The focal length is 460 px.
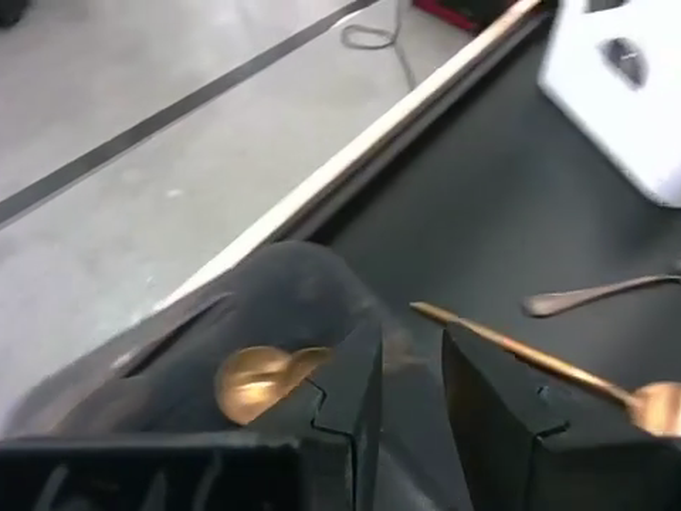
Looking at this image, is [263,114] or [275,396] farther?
[263,114]

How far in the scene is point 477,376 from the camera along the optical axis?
82 millimetres

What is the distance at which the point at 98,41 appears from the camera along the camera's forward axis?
5.848 feet

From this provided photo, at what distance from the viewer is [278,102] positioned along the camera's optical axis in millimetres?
1622

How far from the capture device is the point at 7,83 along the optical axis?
163.1cm

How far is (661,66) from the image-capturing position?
406 mm

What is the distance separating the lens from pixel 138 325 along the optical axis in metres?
0.188

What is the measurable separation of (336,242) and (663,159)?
0.246 metres

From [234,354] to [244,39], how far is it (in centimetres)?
186.0

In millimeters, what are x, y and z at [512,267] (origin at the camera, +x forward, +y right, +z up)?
(299, 115, -8)

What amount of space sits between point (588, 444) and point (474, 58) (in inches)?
15.88

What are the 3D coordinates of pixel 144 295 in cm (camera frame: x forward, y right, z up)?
(119.0, -49.4, -10.2)

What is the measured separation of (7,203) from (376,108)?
115.8cm

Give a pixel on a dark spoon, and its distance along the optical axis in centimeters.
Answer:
[637, 284], 29.5 centimeters

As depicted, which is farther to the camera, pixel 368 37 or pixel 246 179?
pixel 368 37

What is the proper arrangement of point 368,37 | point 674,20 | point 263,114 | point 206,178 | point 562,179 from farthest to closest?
point 368,37
point 263,114
point 206,178
point 674,20
point 562,179

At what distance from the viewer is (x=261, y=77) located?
170.0 cm

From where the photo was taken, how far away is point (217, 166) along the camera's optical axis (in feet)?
4.736
